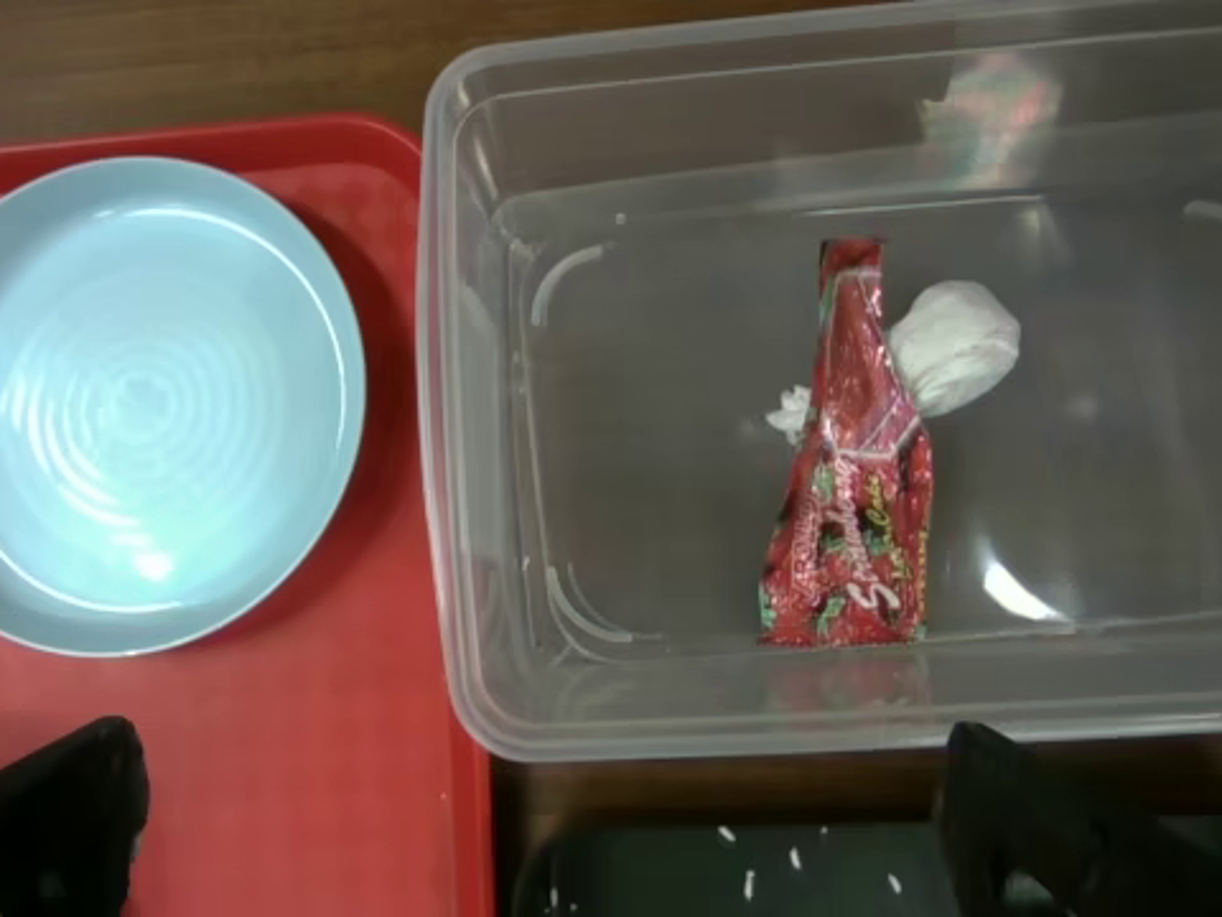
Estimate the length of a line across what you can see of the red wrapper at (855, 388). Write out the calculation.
Physical size ≈ 13.3 cm
Edge pixels: (839, 646), (865, 240)
Apparent size = √((865 − 839)² + (646 − 240)²) = 407 px
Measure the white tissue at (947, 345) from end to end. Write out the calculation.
Physical size ≈ 4.4 cm
Edge pixels: (898, 370), (1012, 313)
Apparent size = √((1012 − 898)² + (370 − 313)²) = 127 px
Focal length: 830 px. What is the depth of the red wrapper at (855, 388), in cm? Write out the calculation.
Depth = focal length × physical size ÷ apparent size = 830 × 13.3 ÷ 407 = 27.1 cm
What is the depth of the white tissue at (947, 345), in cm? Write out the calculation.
Depth = focal length × physical size ÷ apparent size = 830 × 4.4 ÷ 127 = 28.8 cm
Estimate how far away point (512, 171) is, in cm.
27.7
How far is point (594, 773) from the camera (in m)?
0.29
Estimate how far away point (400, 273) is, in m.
0.32
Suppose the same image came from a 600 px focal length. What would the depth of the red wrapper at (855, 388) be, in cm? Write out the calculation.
Depth = focal length × physical size ÷ apparent size = 600 × 13.3 ÷ 407 = 19.6 cm
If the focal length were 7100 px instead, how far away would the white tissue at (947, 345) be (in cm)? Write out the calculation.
Depth = focal length × physical size ÷ apparent size = 7100 × 4.4 ÷ 127 = 246.0 cm
